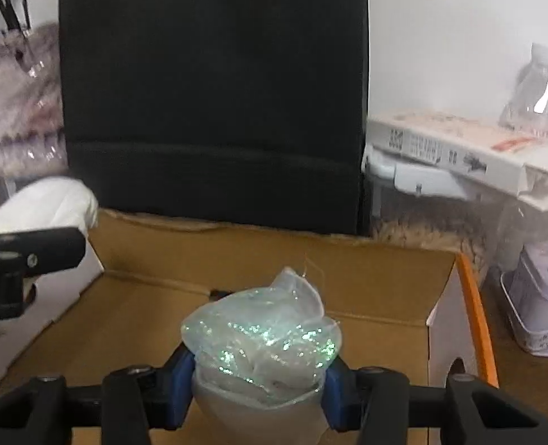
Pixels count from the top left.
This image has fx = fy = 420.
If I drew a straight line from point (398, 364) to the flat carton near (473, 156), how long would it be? around 15.1 centimeters
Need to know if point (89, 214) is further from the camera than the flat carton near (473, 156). no
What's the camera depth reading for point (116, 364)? around 27.1 centimeters
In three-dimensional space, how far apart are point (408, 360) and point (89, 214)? around 23.1 centimeters
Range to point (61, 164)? around 35.3 centimeters
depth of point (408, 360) around 27.7 centimeters
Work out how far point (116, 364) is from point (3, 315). around 18.3 centimeters
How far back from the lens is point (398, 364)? around 27.5 centimeters
